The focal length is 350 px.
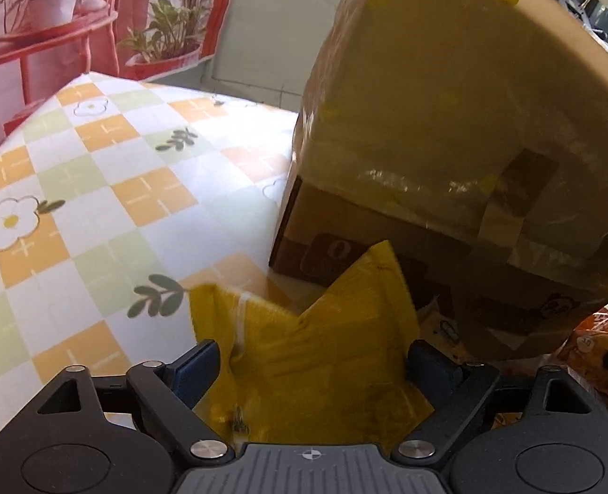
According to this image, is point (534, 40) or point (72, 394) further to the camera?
point (534, 40)

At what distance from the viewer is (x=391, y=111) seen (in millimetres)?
139

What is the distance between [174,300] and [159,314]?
0.52 inches

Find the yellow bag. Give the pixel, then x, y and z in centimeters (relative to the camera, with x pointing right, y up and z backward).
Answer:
(319, 344), at (0.6, -3.8, -13.1)

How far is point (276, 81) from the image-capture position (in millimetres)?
1467

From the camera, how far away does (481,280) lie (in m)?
0.207

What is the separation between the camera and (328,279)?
23.2 cm

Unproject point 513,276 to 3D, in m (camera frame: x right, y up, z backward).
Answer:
(0.139, -0.019, -0.201)

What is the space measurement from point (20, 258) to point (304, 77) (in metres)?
1.507

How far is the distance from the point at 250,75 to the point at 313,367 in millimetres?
1567

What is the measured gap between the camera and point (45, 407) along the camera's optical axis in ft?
0.212

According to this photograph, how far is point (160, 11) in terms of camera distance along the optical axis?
2.628 feet

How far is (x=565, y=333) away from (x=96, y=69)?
1092mm

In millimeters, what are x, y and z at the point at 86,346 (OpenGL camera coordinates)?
(-124, -54, -163)

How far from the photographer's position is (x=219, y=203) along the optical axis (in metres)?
0.261

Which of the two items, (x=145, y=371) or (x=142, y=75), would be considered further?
(x=142, y=75)

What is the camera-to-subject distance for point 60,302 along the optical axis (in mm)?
172

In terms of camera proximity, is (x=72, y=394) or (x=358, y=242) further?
(x=358, y=242)
